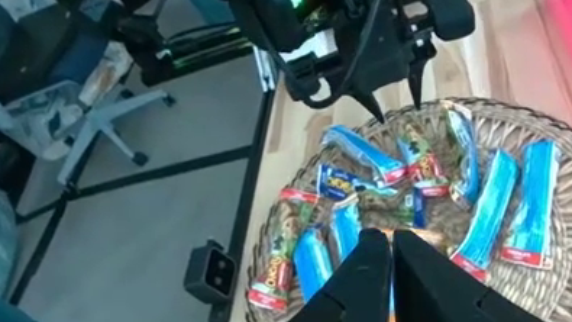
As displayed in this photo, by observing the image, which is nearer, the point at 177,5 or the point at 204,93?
the point at 204,93

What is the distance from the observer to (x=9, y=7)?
234.3 centimetres

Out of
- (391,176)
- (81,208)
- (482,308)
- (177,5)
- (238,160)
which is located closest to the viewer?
(482,308)

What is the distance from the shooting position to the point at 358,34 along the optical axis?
398 mm

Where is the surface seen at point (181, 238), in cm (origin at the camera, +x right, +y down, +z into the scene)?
(-37.8, 28.9, 180.8)

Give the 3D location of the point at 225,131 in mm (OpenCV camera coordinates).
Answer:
(-255, -128, 2111)

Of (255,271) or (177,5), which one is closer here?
(255,271)

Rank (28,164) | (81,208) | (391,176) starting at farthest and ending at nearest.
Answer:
(28,164)
(81,208)
(391,176)

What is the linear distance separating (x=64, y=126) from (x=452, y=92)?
2365mm

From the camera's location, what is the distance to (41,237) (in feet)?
7.351

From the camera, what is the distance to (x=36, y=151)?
2620 mm

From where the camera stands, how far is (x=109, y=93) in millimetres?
2624

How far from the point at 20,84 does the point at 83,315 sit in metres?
0.901

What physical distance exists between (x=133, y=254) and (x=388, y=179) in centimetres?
159.9

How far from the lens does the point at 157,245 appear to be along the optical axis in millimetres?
1849

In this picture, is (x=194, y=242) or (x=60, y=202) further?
(x=60, y=202)

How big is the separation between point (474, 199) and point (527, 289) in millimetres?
92

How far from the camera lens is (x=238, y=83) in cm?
231.4

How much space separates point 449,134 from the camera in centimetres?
46.3

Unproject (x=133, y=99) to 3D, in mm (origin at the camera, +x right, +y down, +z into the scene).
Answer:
(-730, -299, 2435)

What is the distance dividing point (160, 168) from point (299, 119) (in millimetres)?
1625

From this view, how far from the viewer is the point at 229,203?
5.923 feet

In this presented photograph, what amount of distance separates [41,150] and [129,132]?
1.682 ft
